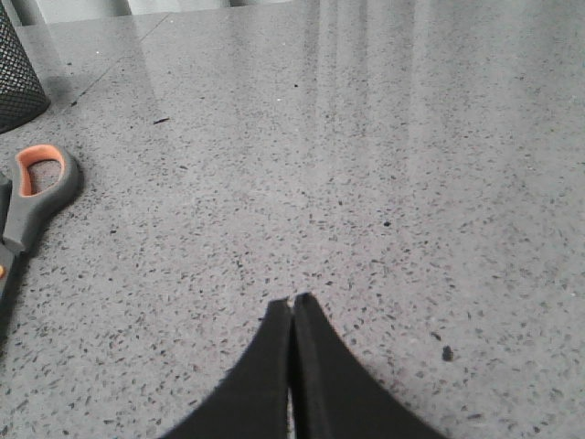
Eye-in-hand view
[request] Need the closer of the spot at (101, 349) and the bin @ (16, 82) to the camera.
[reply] Closer: the spot at (101, 349)
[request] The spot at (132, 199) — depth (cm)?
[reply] Looks like 24.6 cm.
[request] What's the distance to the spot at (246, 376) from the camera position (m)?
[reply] Looks like 0.078 m.
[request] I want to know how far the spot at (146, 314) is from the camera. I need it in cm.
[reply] It's about 18.1 cm away.
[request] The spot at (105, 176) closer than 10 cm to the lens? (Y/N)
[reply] N.
